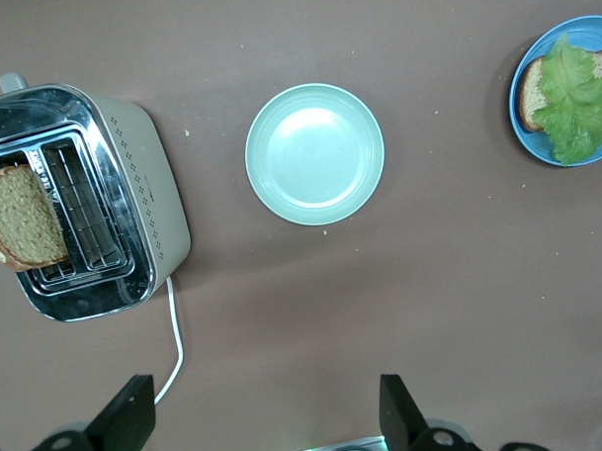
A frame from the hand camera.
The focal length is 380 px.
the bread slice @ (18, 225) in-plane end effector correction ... left: 26.7 centimetres, then up: 5.5 centimetres
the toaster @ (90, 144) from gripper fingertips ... 33.6 centimetres
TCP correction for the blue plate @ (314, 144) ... right: 4.2 centimetres, then up: 16.2 centimetres
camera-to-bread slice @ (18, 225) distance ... 38.2 centimetres
